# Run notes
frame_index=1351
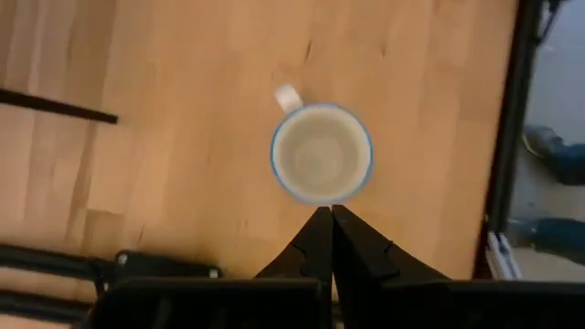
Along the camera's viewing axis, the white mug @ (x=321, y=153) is 0.276 meters out.
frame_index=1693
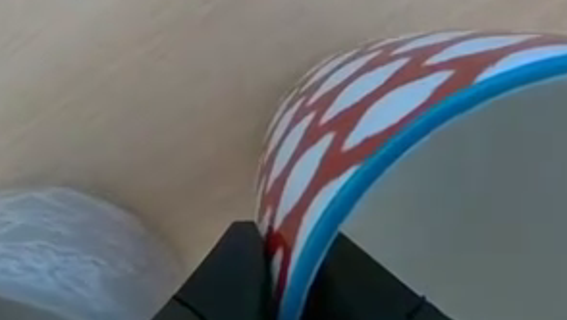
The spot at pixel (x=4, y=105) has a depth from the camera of 0.167 meters.
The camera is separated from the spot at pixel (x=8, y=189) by 0.167 meters.
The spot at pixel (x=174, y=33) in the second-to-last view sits 0.359 meters from the camera.
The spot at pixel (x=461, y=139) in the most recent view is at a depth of 0.167 meters.
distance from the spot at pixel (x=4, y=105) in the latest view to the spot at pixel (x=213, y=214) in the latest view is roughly 0.067 meters
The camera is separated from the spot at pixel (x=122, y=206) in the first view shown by 0.369 meters.
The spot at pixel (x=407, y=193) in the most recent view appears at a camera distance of 0.172 meters.
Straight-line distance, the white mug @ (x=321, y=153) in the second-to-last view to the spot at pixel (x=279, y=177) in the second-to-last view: 0.045 meters.
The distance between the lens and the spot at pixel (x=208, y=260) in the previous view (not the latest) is 0.368 meters.
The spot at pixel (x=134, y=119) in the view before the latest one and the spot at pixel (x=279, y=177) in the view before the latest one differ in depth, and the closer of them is the spot at pixel (x=279, y=177) in the view before the latest one.
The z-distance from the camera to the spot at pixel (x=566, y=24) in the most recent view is 0.189 meters.
